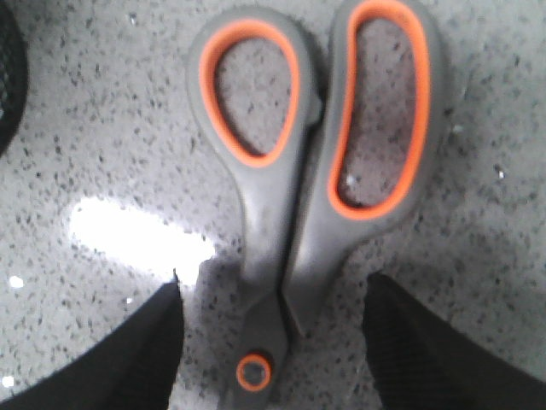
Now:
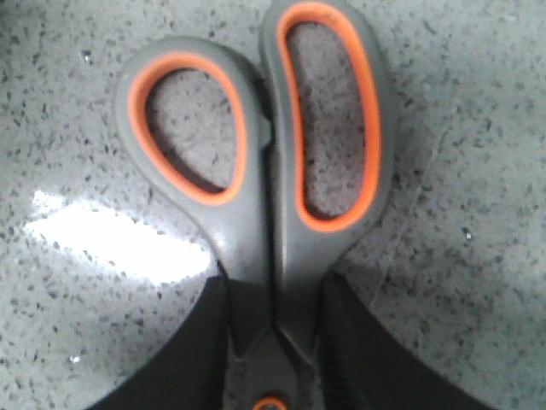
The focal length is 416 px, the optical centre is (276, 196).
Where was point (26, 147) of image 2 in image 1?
[83, 104]
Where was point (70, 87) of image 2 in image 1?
[119, 47]
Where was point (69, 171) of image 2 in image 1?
[120, 125]
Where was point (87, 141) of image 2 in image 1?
[135, 96]
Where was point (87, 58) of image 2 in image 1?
[133, 20]
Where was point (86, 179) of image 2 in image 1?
[135, 132]
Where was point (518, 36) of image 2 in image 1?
out of view
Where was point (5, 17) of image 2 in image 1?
out of view
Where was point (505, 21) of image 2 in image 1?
out of view
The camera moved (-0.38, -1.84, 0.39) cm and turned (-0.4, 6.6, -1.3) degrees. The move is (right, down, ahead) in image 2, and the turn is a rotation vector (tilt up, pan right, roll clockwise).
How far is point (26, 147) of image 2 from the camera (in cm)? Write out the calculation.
Same point in image 1: (83, 104)
Lens distortion: small
Corrected for the turn = (83, 104) rotated by (0.4, -6.6, 1.3) degrees = (23, 90)
Disparity in y = 90 - 147 = -57 px
Pixels from centre = 90 - 196 = -106 px
Depth = (focal length * move down - pixels from centre * move ahead) / disparity = (416 * (-1.84) - (-106) * 0.39) / (-57) = (-765.44 - (-41.34)) / (-57) = -724.1 / (-57) = 12.7 cm
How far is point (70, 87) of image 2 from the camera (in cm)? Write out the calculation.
Same point in image 1: (119, 47)
Lens distortion: small
Corrected for the turn = (119, 47) rotated by (0.4, -6.6, 1.3) degrees = (65, 32)
Disparity in y = 32 - 87 = -55 px
Pixels from centre = 32 - 196 = -164 px
Depth = (focal length * move down - pixels from centre * move ahead) / disparity = (416 * (-1.84) - (-164) * 0.39) / (-55) = (-765.44 - (-63.96)) / (-55) = -701.48 / (-55) = 12.8 cm
